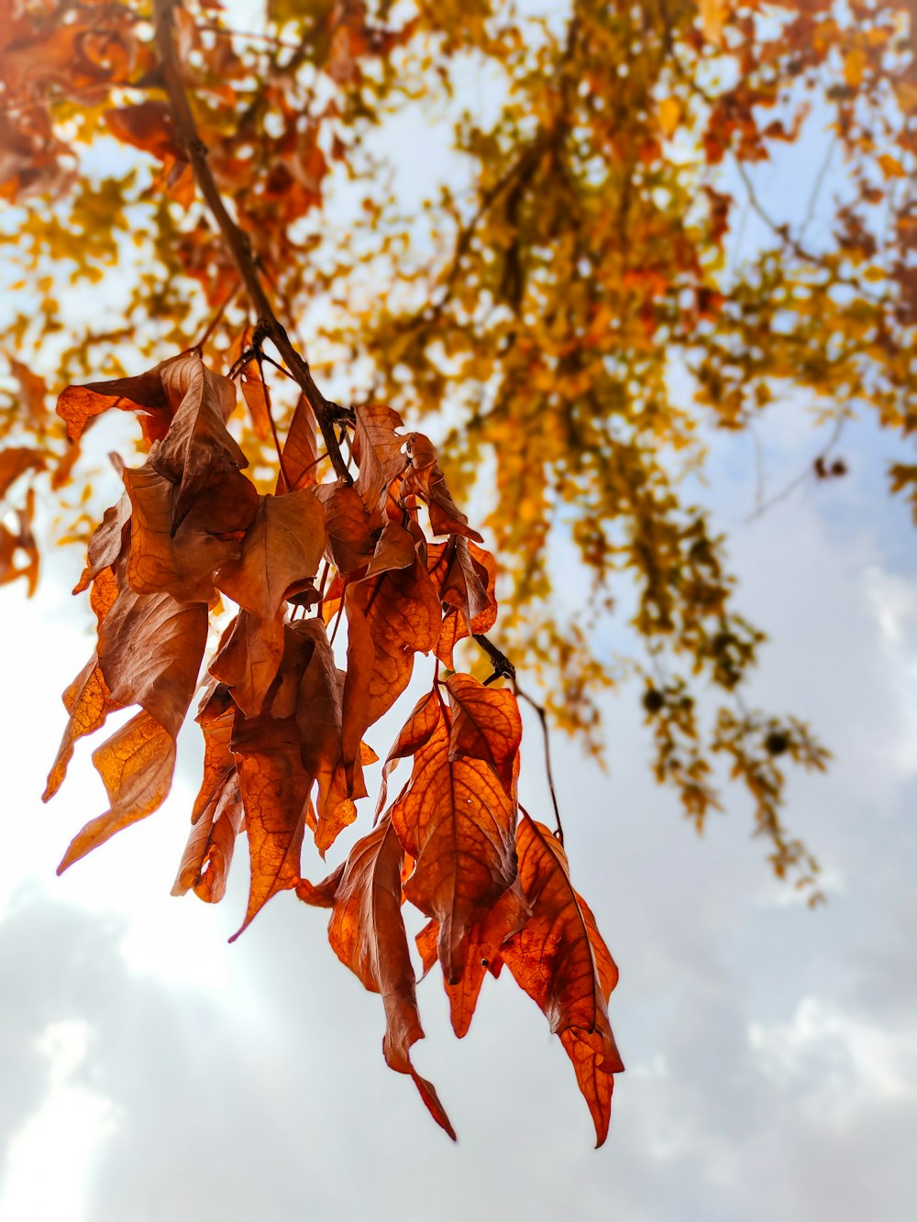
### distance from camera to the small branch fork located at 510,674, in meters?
0.34 m

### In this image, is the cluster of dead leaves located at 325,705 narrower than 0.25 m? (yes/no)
yes

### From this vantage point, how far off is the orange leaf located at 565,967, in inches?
13 in

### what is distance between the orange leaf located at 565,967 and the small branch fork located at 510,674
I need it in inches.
3 in

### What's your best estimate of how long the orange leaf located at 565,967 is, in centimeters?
9 cm

